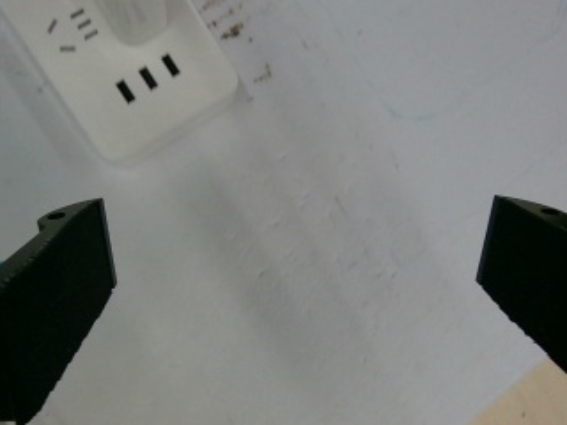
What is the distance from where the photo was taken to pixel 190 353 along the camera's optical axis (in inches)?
9.18

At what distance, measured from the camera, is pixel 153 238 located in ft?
0.75

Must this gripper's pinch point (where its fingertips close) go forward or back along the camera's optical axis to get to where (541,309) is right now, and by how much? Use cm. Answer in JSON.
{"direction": "back", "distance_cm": 3.0}

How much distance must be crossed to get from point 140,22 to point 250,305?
17.5 centimetres

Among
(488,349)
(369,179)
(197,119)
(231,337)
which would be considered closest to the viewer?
(197,119)

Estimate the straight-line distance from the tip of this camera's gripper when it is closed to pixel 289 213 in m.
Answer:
0.14

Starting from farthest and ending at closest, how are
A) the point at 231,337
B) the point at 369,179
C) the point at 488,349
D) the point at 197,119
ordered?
the point at 488,349, the point at 369,179, the point at 231,337, the point at 197,119

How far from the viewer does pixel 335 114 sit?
256mm

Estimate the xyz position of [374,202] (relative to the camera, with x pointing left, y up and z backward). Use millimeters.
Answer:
(-60, 6, -262)

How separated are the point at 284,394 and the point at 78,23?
24.7 cm

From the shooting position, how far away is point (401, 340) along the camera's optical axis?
0.27 metres

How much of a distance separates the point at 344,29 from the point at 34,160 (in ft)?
0.69

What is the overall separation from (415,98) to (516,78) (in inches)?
3.22

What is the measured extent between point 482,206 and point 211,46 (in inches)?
8.36

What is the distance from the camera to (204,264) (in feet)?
0.77

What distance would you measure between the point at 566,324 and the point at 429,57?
0.779 feet

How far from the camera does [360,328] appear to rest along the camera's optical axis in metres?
0.26

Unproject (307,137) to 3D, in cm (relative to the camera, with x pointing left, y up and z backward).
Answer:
(-1.5, 4.9, -25.1)

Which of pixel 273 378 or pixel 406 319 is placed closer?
pixel 273 378

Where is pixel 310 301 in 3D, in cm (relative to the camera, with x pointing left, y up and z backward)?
(-1.7, -5.8, -25.2)

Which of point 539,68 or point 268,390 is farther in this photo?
point 539,68

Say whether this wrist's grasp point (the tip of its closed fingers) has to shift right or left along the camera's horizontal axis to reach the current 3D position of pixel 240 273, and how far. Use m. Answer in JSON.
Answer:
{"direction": "left", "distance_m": 0.028}

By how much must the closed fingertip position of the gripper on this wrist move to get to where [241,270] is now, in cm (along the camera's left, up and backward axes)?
(2.7, -3.0, -12.8)

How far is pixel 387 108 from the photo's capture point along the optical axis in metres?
0.27

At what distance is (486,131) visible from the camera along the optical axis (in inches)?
11.11

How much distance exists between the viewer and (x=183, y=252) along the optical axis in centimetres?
23.3

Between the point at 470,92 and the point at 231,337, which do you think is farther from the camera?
the point at 470,92
